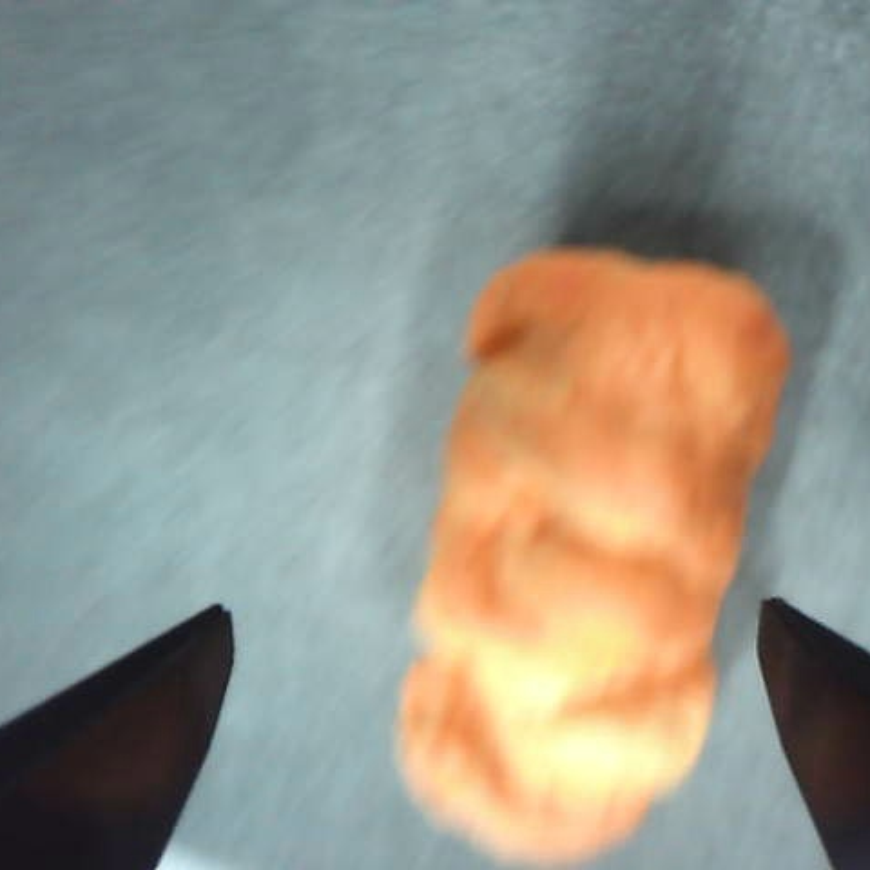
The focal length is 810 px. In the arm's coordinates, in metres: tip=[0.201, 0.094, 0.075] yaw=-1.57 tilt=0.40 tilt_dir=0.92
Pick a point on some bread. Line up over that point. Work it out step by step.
Bread: at (589, 546)
Going straight down, the gripper lands at: (516, 612)
Gap right in the picture ≈ 0.011 m
Gap up in the picture ≈ 0.011 m
Picture right, in the arm's axes = (cos(yaw), sin(yaw)) = (cos(-1.57), sin(-1.57)) = (0.001, -1.000)
Picture up, in the arm's axes = (-sin(yaw), cos(yaw)) = (1.000, 0.001)
Move = gap right × picture right + gap up × picture up = 0.011 × (0.001, -1.000) + 0.011 × (1.000, 0.001) = (0.011, -0.011) m
Goal = tip + move = (0.201, 0.094) + (0.011, -0.011) = (0.212, 0.083) m
Distance to move = √(0.011² + (-0.011)²) = 0.016 m
Lined up before the move (within 0.02 m)? 0.016 < 0.02, so yes
